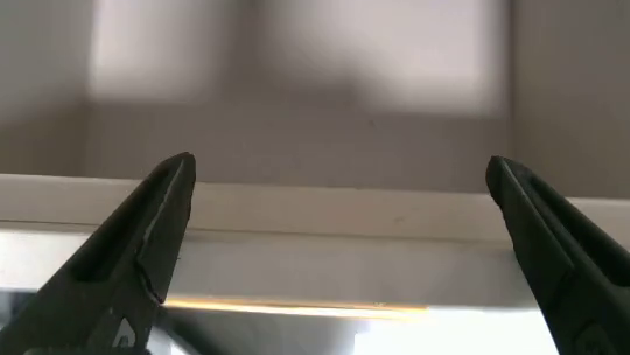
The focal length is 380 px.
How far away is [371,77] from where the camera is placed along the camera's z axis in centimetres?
30.4

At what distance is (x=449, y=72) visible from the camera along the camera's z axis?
306 mm

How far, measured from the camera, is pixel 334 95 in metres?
0.300

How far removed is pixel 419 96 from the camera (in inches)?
11.90

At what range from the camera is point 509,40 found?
30.2cm

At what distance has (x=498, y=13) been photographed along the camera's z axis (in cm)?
30.1
